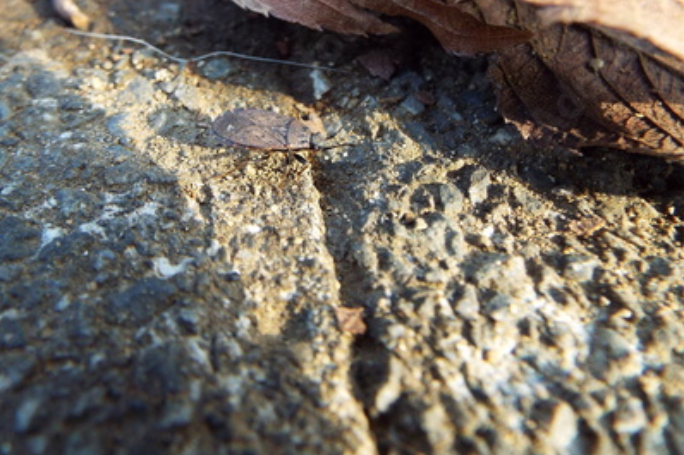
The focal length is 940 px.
I'd like the real length of the thin spider silk thread located at x=200, y=55, please. (in metres)
0.028 m.
If I'm looking through this camera, how far away is the thin spider silk thread located at x=200, y=55? (in metres)
0.092 m.
